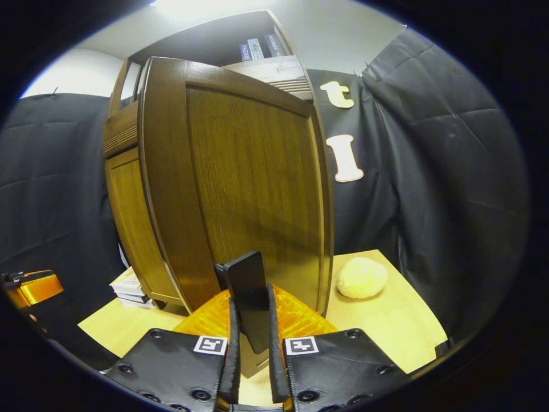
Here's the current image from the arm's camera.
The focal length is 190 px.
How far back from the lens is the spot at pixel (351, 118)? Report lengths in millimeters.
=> 744 mm or so.
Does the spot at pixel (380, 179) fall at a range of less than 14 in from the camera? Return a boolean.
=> False
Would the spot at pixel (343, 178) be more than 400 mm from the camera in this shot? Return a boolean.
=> True
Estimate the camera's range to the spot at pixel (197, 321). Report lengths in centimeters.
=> Estimated at 7.4 cm.
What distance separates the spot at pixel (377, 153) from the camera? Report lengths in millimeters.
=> Looks like 753 mm.
